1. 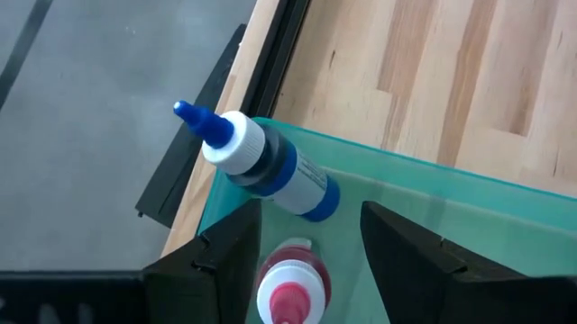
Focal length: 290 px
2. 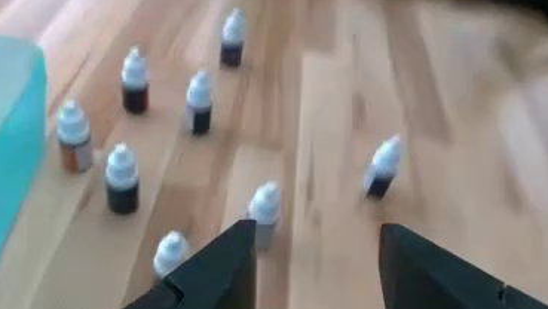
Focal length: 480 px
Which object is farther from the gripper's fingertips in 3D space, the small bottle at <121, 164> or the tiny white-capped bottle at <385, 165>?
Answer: tiny white-capped bottle
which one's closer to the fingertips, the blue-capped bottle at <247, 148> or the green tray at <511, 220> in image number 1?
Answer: blue-capped bottle
